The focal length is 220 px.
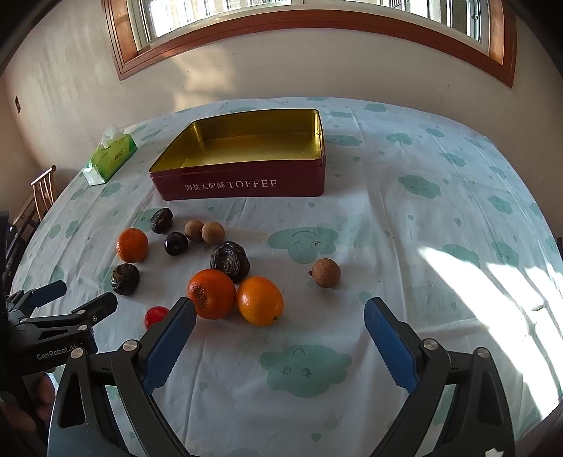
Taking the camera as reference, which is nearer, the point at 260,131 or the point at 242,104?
the point at 260,131

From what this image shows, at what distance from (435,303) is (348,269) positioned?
94mm

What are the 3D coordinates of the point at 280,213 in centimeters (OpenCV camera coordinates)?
(0.0, -2.8, 24.3)

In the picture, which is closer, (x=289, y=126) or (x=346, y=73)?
(x=289, y=126)

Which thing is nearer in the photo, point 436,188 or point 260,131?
point 436,188

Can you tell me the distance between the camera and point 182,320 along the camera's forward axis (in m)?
0.09

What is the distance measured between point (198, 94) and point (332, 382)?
35.04 inches

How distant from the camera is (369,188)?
254 mm

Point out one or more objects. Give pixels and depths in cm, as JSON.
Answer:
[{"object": "red cherry tomato", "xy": [155, 315], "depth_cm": 15.3}, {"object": "red toffee tin", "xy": [242, 184], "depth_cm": 24.9}, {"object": "dark plum", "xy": [176, 243], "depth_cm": 21.0}, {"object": "green tissue pack", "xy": [111, 156], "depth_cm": 35.3}]

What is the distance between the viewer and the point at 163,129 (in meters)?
0.49

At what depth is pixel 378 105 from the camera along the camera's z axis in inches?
17.65

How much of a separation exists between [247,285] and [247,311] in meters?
0.02

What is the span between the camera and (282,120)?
13.38 inches

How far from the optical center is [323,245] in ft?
0.70

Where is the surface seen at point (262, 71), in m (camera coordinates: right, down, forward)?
(-0.058, -0.539, 0.547)

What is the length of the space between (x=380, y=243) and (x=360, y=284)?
2.07 inches

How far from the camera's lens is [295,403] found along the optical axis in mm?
128

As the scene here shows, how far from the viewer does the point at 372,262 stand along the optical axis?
0.631 feet
